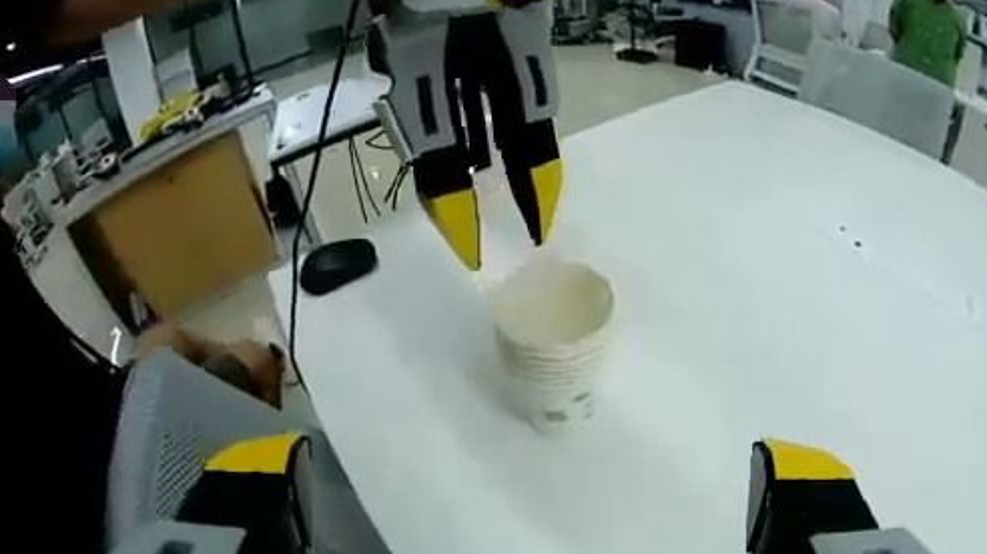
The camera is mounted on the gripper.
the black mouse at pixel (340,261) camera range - 17.8 in.
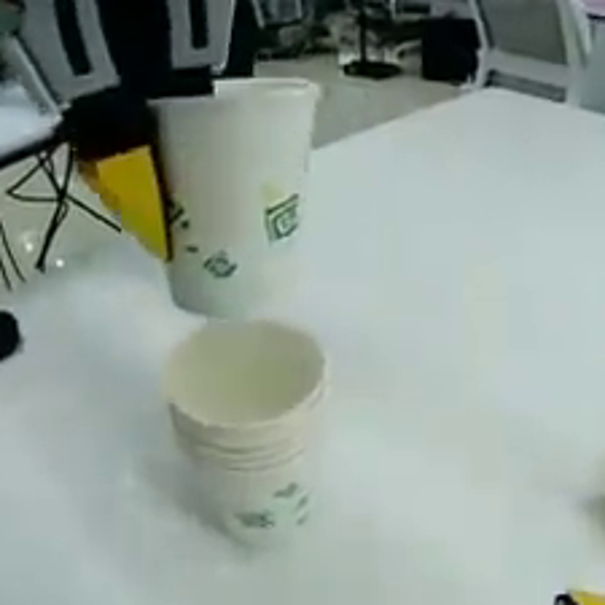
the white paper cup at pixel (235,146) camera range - 7.1 in.
